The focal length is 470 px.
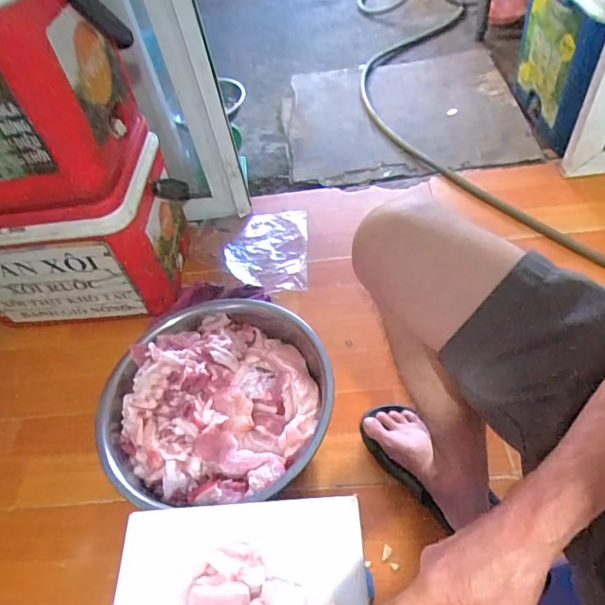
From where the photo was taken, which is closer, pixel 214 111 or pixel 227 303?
pixel 227 303

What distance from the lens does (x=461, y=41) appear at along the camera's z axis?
1.529 meters

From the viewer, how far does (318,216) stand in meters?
1.123

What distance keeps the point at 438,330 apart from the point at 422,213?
0.114m

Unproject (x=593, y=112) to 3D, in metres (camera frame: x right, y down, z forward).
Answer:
(0.576, -0.377, 0.938)

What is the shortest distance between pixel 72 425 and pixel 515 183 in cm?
106.7

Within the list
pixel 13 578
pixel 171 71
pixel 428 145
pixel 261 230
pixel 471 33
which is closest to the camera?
pixel 13 578

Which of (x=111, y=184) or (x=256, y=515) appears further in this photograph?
(x=111, y=184)

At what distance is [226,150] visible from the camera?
1.008 meters

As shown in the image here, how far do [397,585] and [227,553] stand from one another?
1.034ft

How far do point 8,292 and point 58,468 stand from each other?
0.343 meters

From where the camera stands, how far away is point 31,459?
0.842m

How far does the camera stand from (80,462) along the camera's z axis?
822 millimetres

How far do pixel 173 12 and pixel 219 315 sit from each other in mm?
504

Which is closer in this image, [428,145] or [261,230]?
[261,230]

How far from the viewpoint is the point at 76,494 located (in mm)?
789

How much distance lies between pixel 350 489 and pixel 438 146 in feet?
2.909

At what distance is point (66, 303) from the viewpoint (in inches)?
36.74

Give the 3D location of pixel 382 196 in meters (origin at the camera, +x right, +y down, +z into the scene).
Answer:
(0.192, -0.253, 1.134)

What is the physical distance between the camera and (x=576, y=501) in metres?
0.325

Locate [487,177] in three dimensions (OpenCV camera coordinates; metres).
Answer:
(0.440, -0.297, 1.122)

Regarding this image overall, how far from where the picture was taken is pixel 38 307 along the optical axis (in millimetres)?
938

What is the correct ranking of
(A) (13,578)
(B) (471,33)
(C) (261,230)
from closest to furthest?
(A) (13,578) → (C) (261,230) → (B) (471,33)
